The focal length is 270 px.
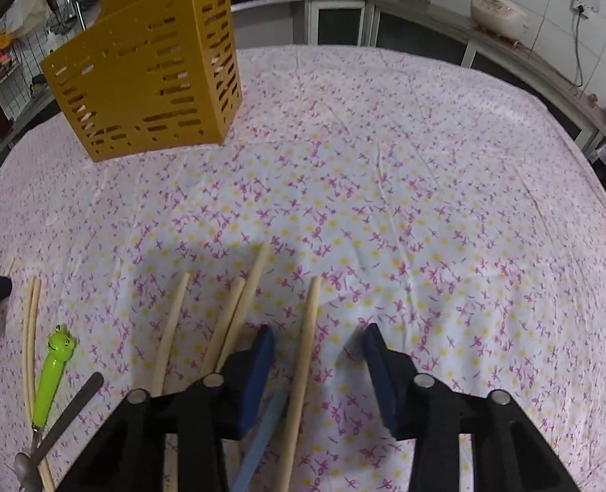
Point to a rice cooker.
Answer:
(496,10)

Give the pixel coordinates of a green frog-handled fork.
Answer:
[52,374]

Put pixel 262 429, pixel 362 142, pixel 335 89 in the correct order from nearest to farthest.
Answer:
pixel 262 429, pixel 362 142, pixel 335 89

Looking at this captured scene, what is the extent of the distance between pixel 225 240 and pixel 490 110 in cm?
32.1

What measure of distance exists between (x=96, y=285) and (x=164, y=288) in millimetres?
57

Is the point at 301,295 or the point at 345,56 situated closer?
the point at 301,295

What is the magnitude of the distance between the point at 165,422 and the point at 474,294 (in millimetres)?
159

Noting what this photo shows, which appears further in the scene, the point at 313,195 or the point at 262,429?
the point at 313,195

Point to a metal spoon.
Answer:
[73,409]

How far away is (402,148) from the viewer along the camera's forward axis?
7.29 inches

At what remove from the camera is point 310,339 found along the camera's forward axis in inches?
4.73

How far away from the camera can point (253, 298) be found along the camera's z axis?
0.13m

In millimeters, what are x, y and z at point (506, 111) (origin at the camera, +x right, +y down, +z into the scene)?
(259, -181, 237)

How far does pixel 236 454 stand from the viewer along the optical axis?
0.09 meters

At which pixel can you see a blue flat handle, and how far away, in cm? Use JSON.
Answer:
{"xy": [257, 448], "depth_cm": 9.5}

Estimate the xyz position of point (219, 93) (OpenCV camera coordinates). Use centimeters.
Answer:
(-6.4, -11.5, 17.1)

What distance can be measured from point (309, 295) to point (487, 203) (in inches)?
5.76

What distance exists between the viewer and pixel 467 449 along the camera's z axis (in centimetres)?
8.7

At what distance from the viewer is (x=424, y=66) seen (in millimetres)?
272

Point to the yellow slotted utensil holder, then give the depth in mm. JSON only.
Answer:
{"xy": [142, 76], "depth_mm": 134}

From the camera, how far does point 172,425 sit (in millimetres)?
62

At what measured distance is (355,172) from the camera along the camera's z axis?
17.2 cm
